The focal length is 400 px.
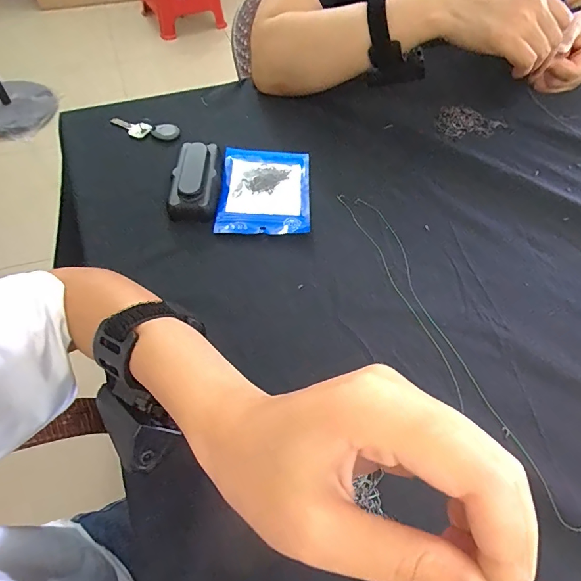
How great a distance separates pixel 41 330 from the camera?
0.849ft

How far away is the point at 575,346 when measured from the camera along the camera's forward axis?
35.8 cm

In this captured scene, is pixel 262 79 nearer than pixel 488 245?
No

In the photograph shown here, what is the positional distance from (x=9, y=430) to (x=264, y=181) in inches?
13.16

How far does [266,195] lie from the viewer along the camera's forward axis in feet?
1.487

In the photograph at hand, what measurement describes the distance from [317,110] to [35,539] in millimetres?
548

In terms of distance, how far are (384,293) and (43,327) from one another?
11.00 inches

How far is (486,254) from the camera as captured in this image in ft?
1.371

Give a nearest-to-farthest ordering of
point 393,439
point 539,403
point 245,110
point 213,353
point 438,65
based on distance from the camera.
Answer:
1. point 393,439
2. point 213,353
3. point 539,403
4. point 438,65
5. point 245,110

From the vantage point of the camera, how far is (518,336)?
0.363 m

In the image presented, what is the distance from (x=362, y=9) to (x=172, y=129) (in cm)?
26.6

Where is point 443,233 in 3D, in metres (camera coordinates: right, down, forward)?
(0.163, -0.061, 0.427)

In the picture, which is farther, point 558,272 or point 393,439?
point 558,272

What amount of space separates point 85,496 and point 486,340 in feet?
1.631

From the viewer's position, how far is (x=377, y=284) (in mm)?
388

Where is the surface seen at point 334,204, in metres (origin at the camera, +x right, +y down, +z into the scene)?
(0.049, -0.095, 0.447)

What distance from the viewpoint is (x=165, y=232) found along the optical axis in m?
0.414

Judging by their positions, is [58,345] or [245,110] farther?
[245,110]

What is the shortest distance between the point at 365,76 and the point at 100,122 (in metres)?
0.343

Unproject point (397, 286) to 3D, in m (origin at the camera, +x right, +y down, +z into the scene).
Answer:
(0.104, -0.004, 0.389)

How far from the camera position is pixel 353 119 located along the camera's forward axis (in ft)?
1.770

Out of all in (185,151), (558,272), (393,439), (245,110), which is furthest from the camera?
(245,110)

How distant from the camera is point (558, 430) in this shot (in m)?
0.321
